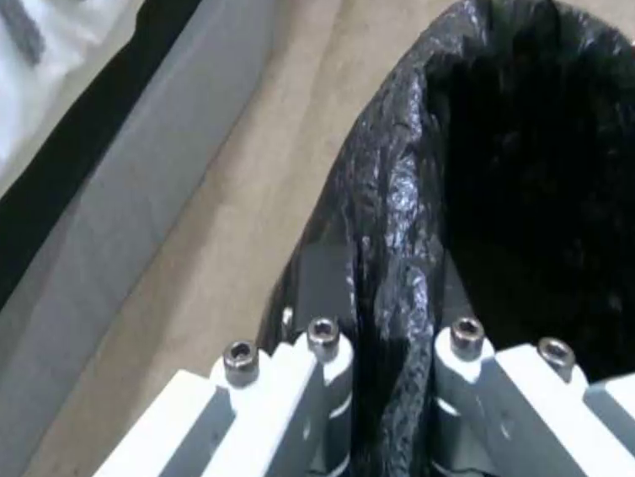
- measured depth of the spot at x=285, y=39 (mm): 998
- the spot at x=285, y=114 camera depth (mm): 843
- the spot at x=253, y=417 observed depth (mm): 72
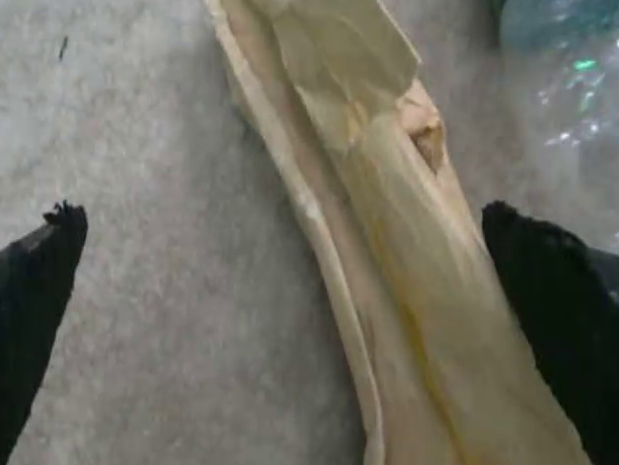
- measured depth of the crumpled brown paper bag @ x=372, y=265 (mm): 144
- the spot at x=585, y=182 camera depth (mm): 176
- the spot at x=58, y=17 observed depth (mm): 200
